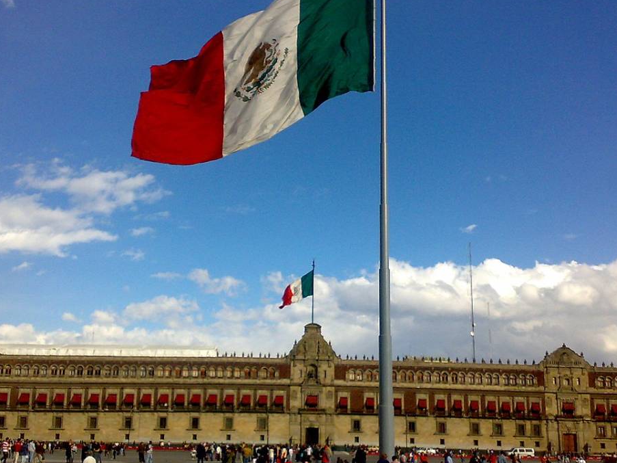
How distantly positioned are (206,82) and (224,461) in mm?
21054

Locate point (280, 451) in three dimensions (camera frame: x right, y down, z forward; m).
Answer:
(-1.78, 13.94, 43.52)

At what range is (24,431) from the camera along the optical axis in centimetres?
7784

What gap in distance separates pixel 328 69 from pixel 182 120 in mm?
3474

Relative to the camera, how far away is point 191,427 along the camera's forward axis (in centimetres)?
7772

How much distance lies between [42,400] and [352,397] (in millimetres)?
35570

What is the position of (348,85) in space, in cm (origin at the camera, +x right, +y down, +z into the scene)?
(88, -325, 1539)

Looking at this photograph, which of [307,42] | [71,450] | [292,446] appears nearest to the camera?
[307,42]

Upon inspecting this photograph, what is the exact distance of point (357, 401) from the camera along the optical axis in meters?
78.0

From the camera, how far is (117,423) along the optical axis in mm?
77767

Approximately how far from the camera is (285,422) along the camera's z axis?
3042 inches

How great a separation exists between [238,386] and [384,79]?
220 feet

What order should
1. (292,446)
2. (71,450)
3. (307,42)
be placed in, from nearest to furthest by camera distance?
(307,42) < (71,450) < (292,446)

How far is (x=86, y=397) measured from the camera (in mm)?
78712

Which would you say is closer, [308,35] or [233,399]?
[308,35]

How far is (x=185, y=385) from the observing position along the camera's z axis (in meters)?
78.9

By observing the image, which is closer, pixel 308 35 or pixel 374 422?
pixel 308 35

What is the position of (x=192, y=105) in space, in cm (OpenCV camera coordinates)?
(-264, -286, 1562)

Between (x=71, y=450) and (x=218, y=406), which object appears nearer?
(x=71, y=450)

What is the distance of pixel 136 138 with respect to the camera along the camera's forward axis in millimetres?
14706

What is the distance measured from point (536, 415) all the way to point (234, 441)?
34055 mm

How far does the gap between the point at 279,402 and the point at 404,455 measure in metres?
27.2

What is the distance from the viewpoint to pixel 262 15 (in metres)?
16.1
